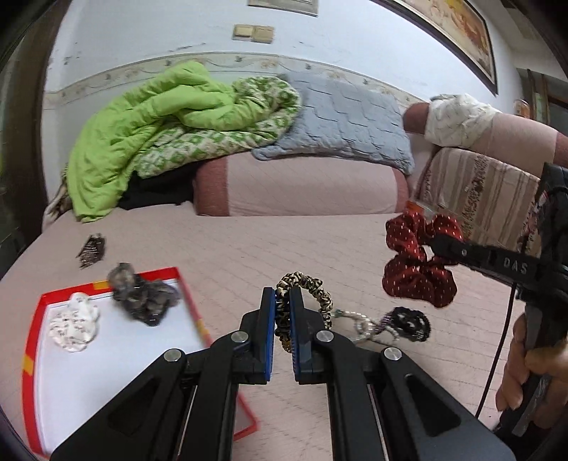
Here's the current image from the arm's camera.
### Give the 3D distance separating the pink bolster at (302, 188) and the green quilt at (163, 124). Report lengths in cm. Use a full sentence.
The segment joining the pink bolster at (302, 188) and the green quilt at (163, 124) has a length of 50.9 centimeters.

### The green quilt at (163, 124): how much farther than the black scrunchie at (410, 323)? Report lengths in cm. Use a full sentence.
From the camera, the green quilt at (163, 124) is more distant than the black scrunchie at (410, 323) by 30.6 centimeters.

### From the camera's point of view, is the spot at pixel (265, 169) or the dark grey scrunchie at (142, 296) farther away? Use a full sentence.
For the dark grey scrunchie at (142, 296) versus the spot at pixel (265, 169), the deeper object is the spot at pixel (265, 169).

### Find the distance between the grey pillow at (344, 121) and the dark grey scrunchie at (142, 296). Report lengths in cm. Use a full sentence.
Measured in 3D, the distance from the grey pillow at (344, 121) to the dark grey scrunchie at (142, 296) is 77.9 centimeters.

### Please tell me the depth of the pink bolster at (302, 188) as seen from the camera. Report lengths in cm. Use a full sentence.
In camera coordinates, the pink bolster at (302, 188) has a depth of 66.4 centimeters.

